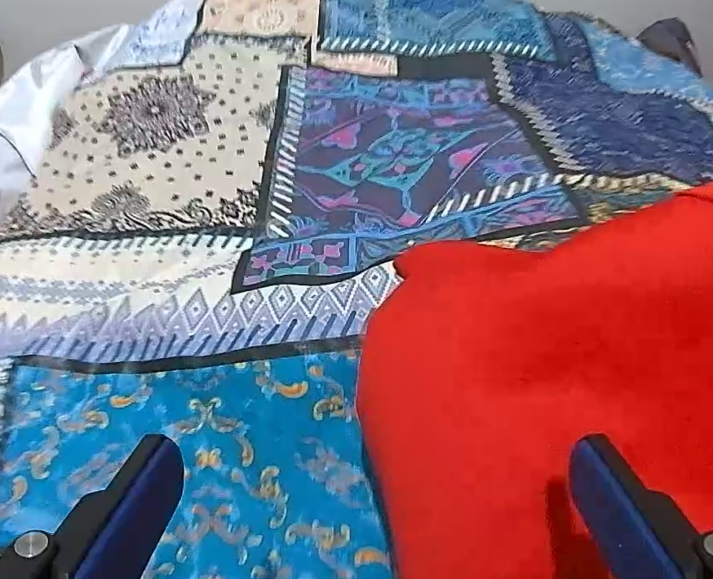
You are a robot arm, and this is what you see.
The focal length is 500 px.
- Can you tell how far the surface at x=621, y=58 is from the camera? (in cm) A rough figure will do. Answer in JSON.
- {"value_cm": 48}
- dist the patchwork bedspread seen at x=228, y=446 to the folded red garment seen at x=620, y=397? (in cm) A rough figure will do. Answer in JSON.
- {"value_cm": 19}
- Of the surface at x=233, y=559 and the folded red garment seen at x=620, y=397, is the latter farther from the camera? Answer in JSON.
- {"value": false}
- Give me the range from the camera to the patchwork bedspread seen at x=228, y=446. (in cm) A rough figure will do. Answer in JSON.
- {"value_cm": 24}
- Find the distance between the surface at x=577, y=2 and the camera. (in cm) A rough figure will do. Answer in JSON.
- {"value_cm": 117}
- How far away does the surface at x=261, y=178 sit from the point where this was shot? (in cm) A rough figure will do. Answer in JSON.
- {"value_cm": 36}
